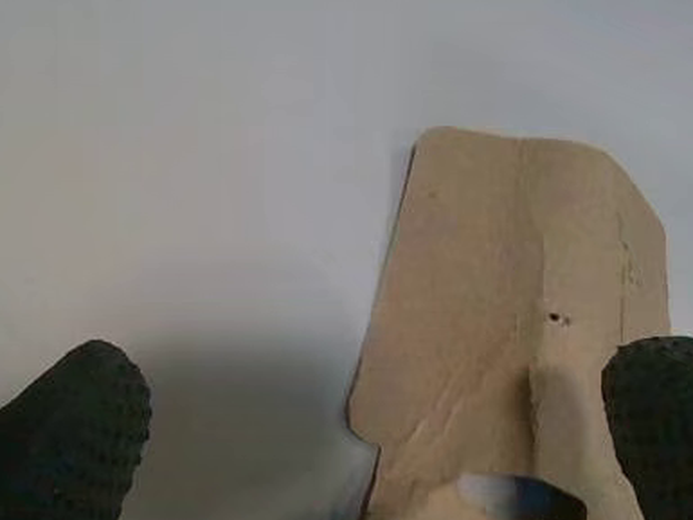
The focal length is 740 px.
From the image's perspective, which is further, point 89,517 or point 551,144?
point 551,144

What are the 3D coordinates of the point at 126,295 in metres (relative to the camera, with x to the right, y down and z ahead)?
(-0.041, 0.007, 0.134)

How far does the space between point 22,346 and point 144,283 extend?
0.081 ft

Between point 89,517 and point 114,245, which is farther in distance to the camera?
point 114,245

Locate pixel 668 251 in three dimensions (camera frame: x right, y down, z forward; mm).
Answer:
(73, -2, 167)

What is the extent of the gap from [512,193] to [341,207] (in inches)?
1.42

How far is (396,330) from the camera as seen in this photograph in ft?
0.452

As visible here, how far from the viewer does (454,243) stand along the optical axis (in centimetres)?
15.0

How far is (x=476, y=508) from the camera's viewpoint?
116 mm

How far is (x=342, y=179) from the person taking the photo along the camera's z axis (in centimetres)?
16.2

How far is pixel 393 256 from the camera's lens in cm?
14.8

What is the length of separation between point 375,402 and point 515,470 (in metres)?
0.027

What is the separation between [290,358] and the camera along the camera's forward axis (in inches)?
5.18

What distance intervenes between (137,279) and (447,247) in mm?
62

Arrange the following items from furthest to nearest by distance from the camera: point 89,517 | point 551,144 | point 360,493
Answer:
point 551,144
point 360,493
point 89,517

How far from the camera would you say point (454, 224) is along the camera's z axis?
0.152 m

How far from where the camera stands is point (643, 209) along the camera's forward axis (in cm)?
16.5

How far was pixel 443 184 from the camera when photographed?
0.521 ft

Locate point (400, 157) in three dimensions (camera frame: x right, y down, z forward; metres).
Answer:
(0.012, -0.023, 0.169)

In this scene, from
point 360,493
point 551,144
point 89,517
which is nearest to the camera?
point 89,517

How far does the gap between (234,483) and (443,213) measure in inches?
2.82
